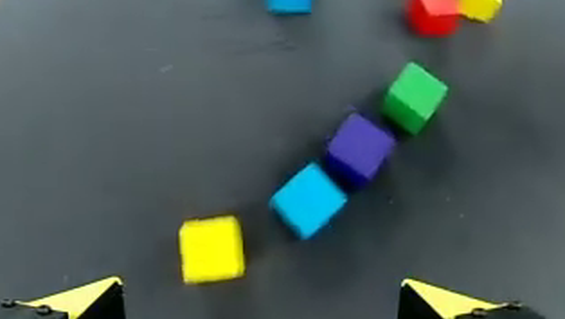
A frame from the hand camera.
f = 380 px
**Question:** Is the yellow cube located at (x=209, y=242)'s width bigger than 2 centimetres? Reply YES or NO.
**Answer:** YES.

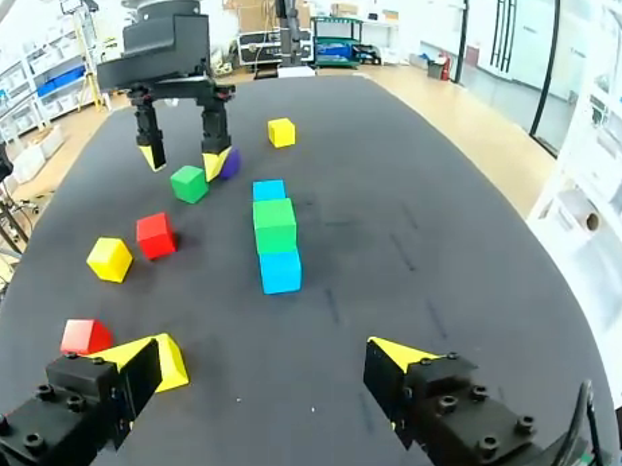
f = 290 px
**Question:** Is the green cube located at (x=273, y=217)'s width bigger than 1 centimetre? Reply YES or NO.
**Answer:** YES.

